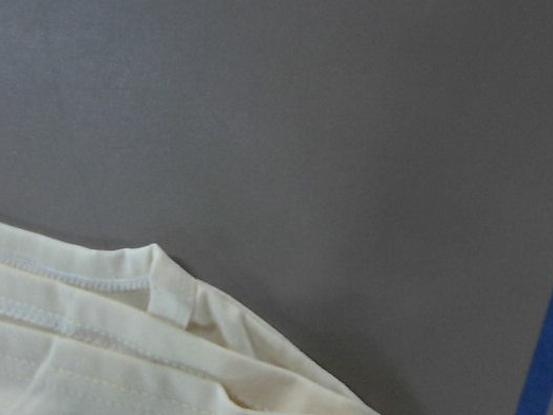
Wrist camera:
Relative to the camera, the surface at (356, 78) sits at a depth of 196 millimeters.
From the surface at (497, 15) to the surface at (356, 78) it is 61 millimeters.
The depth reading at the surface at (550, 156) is 183 millimeters.
